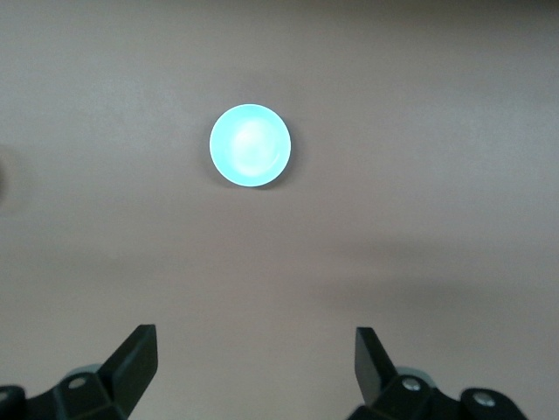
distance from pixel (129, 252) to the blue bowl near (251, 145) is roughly 26.9cm
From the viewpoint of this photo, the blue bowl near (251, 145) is 53.0cm away.
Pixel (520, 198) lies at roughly 54.7cm from the camera.
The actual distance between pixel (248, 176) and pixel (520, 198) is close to 44.3cm.
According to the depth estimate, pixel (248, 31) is 51.3cm from the camera.
